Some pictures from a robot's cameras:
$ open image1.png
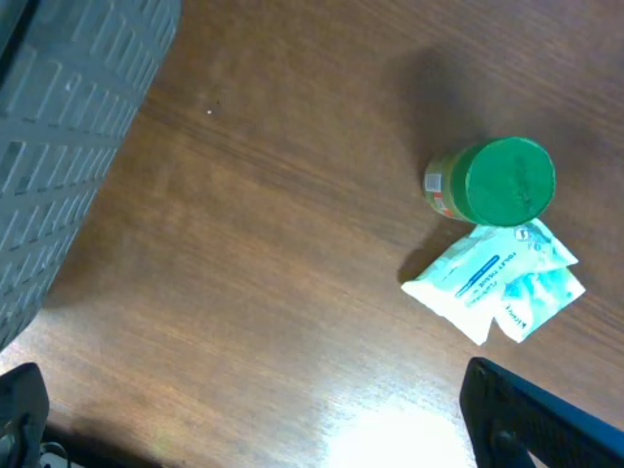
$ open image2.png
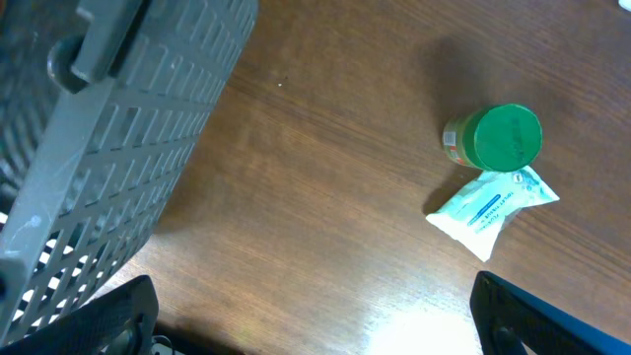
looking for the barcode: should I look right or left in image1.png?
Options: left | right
right
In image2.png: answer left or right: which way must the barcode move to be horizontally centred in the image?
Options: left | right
left
